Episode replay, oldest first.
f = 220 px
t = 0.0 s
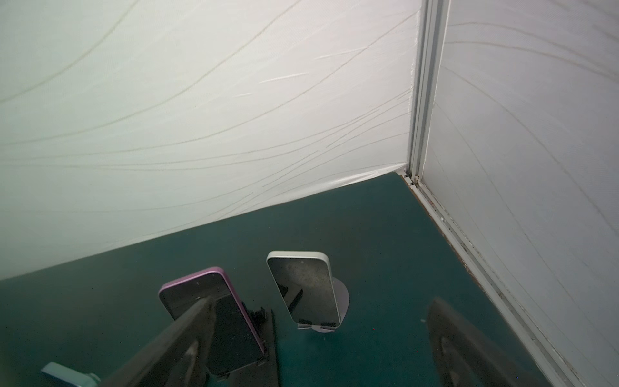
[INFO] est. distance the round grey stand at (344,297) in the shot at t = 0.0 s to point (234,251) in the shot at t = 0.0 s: 25.7cm.
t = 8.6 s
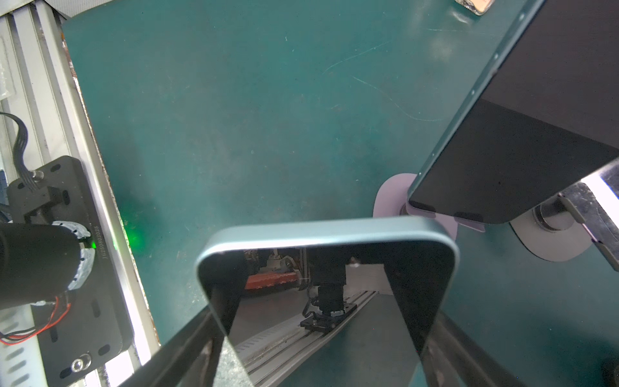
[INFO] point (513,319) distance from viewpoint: 19.8cm.
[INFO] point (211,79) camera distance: 25.6cm.
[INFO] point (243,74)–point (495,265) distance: 32.8cm.
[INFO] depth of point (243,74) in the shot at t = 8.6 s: 25.7cm.
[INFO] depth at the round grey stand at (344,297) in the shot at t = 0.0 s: 36.2cm.
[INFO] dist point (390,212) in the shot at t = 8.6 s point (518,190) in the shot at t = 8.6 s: 10.6cm.
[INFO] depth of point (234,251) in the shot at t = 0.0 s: 47.3cm.
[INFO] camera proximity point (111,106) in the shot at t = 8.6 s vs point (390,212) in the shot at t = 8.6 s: Point (390,212) in the shot at t = 8.6 s.
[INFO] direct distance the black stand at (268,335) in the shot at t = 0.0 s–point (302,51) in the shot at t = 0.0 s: 43.6cm.
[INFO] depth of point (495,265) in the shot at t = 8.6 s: 20.9cm.
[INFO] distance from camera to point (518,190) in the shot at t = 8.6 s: 12.4cm.
